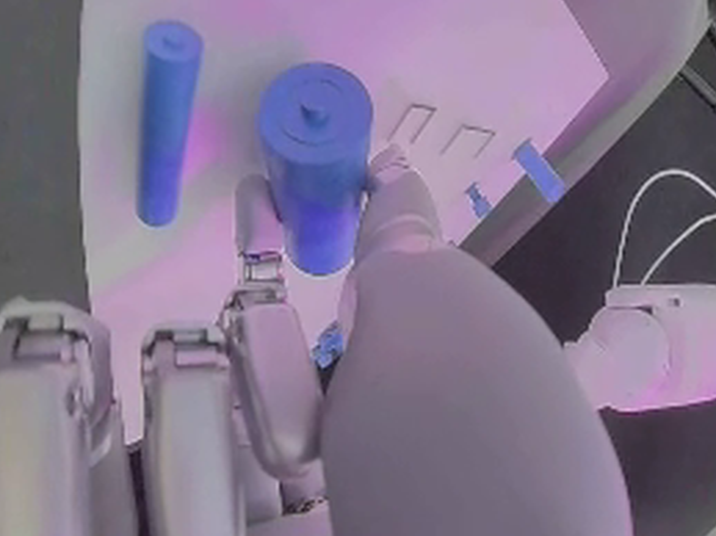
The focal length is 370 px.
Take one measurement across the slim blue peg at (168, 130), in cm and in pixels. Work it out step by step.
Real span ≈ 4.8 cm
Edges: (163, 225), (174, 24)
Span in pixels = √((174 − 163)² + (225 − 24)²) = 201 px
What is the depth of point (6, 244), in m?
0.092
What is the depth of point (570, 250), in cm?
67.1
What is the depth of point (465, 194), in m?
0.274
